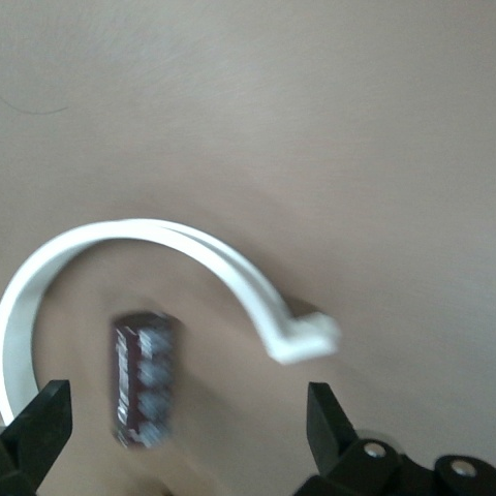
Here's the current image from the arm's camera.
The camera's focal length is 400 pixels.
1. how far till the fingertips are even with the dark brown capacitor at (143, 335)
approximately 3.4 centimetres
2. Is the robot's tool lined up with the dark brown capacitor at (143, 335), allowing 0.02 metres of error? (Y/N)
N
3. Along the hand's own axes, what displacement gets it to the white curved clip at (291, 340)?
4.5 centimetres to the right / 2.1 centimetres up / 1.7 centimetres forward
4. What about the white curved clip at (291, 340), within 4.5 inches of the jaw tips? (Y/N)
Y
